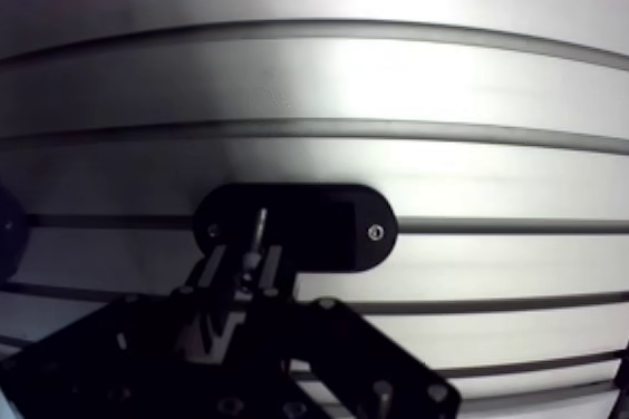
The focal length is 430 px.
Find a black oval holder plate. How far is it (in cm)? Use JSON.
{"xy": [323, 214], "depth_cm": 20.9}
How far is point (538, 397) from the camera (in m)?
0.257
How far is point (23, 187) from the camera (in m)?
0.217
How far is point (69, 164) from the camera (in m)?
0.213
